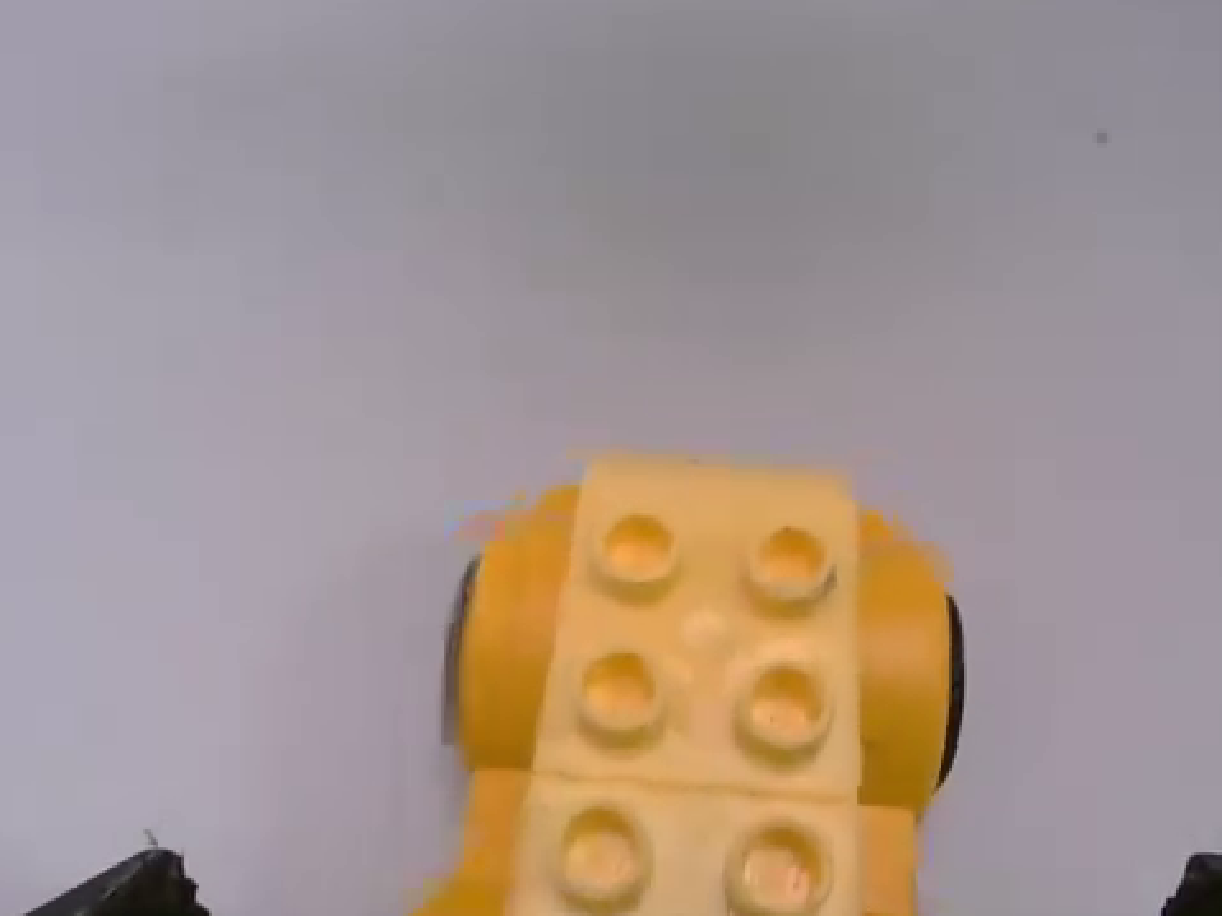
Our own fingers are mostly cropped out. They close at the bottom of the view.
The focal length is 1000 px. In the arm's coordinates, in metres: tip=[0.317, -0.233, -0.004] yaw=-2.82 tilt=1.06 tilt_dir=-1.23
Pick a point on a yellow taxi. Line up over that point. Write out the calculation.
Yellow taxi: at (700, 697)
Where the gripper would land: (674, 911)
Gap right in the picture ~ 0.003 m
Gap up in the picture ~ 0.019 m
Picture right, in the arm's axes = (cos(yaw), sin(yaw)) = (cos(-2.82), sin(-2.82)) = (-0.949, -0.316)
Picture up, in the arm's axes = (-sin(yaw), cos(yaw)) = (0.316, -0.949)
Move = gap right * picture right + gap up * picture up = 0.003 * (-0.949, -0.316) + 0.019 * (0.316, -0.949) = (0.003, -0.019) m
New position = tip + move = (0.317, -0.233) + (0.003, -0.019) = (0.320, -0.252) m
Distance to move = sqrt(0.003**2 + (-0.019)**2) = 0.019 m
Already lined up (within 0.02 m)? 0.019 < 0.02, so yes
